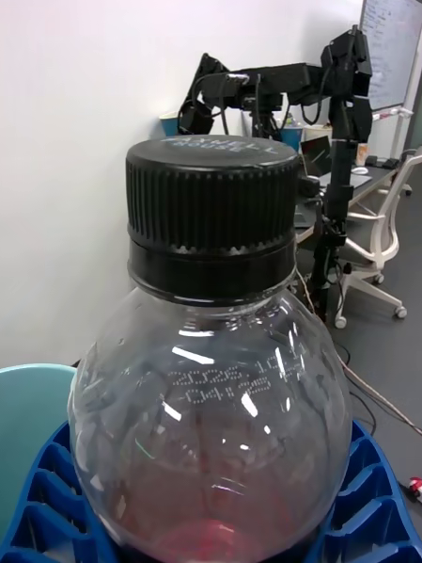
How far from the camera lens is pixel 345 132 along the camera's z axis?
529 mm

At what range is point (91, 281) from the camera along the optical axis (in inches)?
67.57

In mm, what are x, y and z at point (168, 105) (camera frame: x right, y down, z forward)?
(-202, -836, 1740)

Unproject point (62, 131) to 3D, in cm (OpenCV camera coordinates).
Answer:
(-56.2, -56.8, 137.7)

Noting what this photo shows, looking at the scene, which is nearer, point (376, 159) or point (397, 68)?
point (376, 159)

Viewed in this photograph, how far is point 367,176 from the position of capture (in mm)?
2157

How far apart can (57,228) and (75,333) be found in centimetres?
53.3

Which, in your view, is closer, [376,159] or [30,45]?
[30,45]

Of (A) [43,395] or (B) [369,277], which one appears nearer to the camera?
(A) [43,395]

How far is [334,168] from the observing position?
0.561 m

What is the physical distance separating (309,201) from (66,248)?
44.10 inches

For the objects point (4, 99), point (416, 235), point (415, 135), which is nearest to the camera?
point (4, 99)

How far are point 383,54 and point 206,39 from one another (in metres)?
1.991

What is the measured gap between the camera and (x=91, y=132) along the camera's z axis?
57.90 inches

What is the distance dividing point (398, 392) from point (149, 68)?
182.0 centimetres

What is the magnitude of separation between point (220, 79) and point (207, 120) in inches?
5.08

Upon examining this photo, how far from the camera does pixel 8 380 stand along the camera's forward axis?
0.970ft

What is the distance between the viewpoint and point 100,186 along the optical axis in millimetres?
1582

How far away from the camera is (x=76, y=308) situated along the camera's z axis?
169.8 cm

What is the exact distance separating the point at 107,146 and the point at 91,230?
1.194 feet

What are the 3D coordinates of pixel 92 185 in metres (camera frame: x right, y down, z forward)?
(-0.502, -0.405, 1.551)

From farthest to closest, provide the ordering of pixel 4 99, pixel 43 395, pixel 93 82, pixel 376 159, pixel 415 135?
1. pixel 415 135
2. pixel 376 159
3. pixel 93 82
4. pixel 4 99
5. pixel 43 395

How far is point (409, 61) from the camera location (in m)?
3.586
